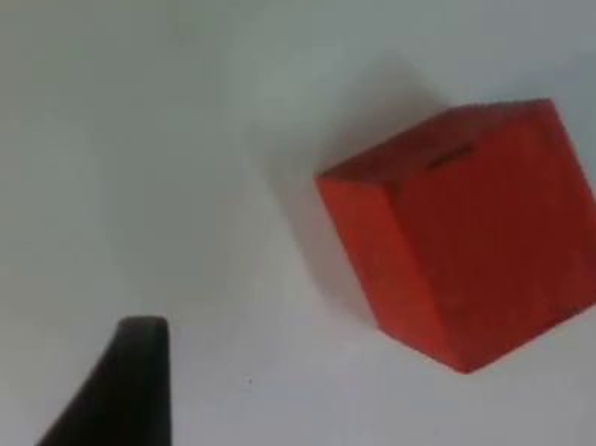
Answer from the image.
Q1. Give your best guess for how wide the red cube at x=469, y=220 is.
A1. ~64 millimeters

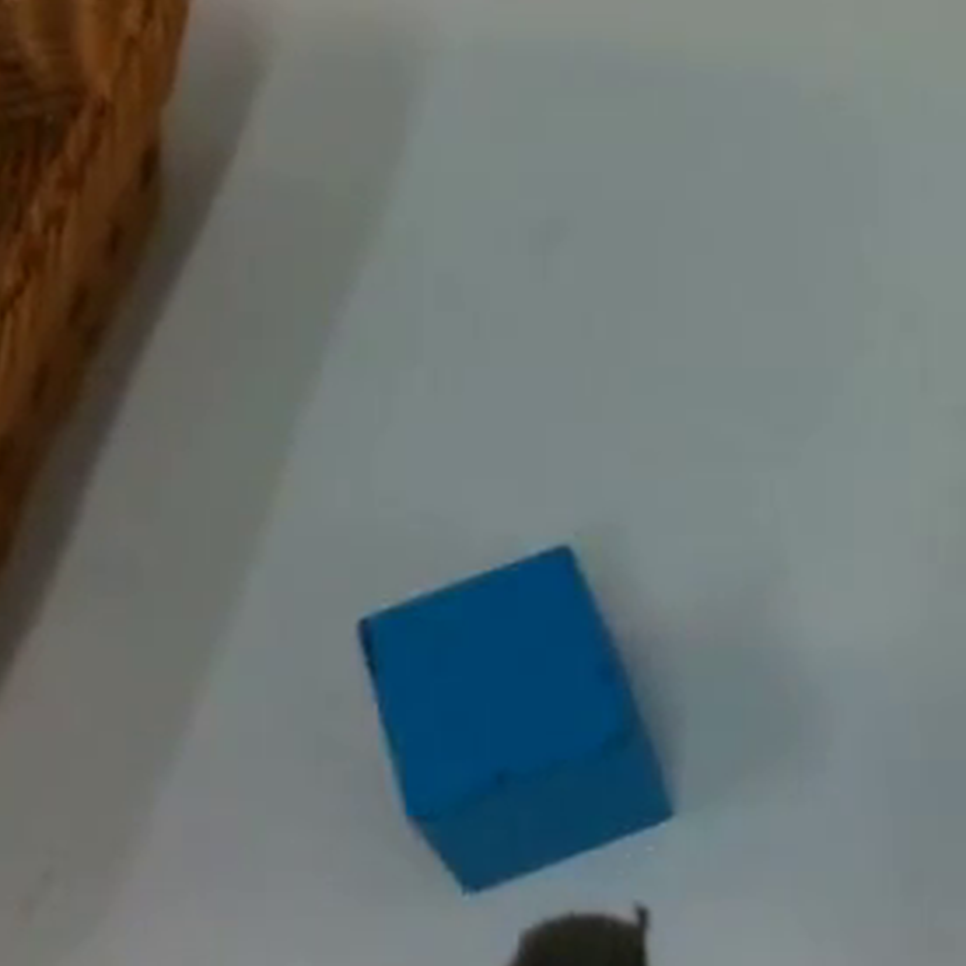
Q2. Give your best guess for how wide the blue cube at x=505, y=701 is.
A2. ~50 millimeters

